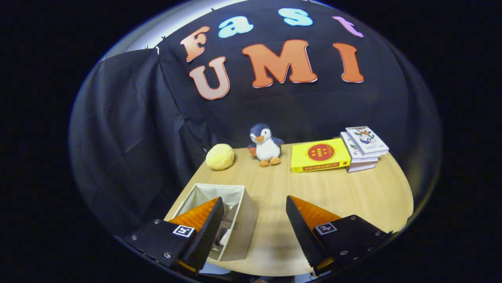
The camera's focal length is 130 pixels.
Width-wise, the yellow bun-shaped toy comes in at 0.146 metres.
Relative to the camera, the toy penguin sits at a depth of 0.587 metres.
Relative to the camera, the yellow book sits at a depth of 0.500 metres.
